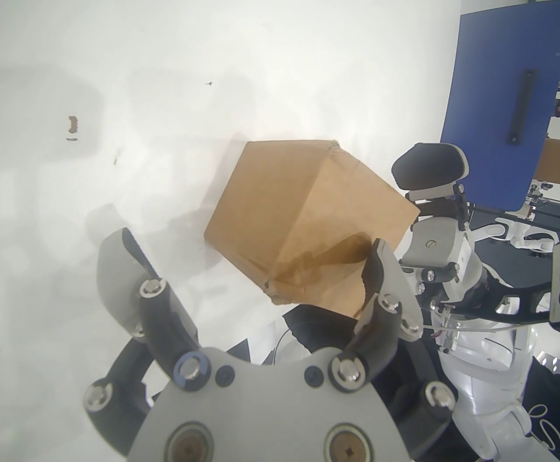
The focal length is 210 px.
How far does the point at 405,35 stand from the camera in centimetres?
23.1

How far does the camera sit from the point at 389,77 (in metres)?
0.23

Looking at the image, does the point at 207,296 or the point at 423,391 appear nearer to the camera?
the point at 423,391

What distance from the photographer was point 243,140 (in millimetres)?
151

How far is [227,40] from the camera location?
12.3cm

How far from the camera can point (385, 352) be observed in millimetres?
68

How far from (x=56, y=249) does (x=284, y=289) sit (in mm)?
124

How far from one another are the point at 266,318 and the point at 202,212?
14.4 cm

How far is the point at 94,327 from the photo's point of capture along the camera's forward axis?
12.4cm

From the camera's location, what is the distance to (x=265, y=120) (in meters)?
0.16

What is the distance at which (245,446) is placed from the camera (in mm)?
44

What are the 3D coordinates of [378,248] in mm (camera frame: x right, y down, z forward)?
(53, 9, 115)

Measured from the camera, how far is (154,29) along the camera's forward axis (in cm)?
9.9

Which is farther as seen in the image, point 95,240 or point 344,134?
point 344,134

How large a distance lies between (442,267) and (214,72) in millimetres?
222

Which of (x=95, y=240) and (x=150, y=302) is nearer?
(x=150, y=302)

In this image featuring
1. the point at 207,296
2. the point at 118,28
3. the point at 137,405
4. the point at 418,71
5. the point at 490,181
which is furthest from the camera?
the point at 490,181

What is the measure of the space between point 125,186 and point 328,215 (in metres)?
0.11

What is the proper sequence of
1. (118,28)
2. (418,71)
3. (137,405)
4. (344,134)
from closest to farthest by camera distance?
1. (137,405)
2. (118,28)
3. (344,134)
4. (418,71)

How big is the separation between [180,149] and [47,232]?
0.08 metres

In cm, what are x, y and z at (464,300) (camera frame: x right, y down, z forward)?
(17.9, 6.7, 19.9)

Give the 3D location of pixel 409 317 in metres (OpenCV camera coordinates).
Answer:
(0.052, 0.035, 0.084)

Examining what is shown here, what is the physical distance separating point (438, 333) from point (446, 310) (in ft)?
0.15
